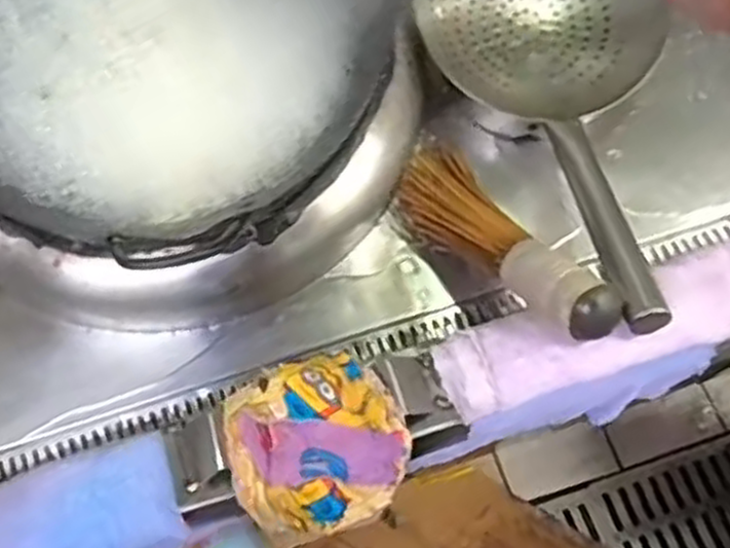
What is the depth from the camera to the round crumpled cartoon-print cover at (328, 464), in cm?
65.8
